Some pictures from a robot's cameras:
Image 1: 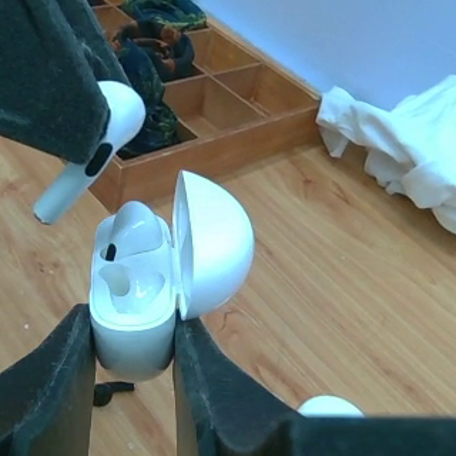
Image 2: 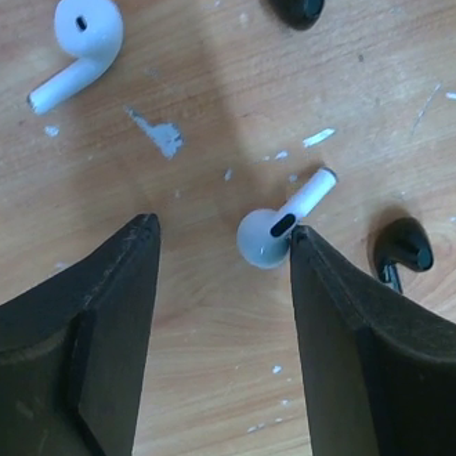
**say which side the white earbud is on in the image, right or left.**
left

